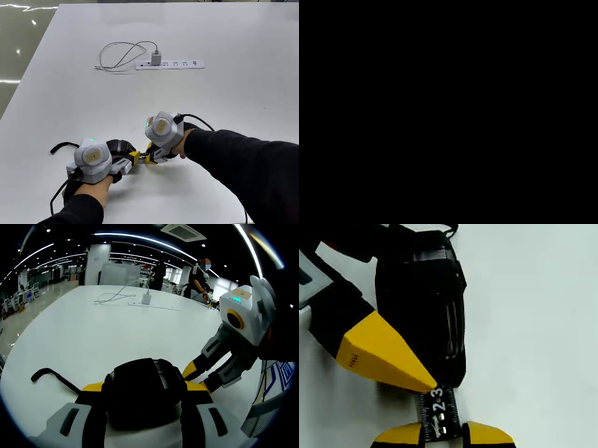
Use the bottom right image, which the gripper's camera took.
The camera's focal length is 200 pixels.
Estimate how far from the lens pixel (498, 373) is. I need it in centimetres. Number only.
14.7
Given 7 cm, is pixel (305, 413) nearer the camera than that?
No
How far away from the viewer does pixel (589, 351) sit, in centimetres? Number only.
14.7
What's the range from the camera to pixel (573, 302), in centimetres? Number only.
17.4
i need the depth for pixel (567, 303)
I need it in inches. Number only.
6.8
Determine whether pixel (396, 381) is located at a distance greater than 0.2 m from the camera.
No
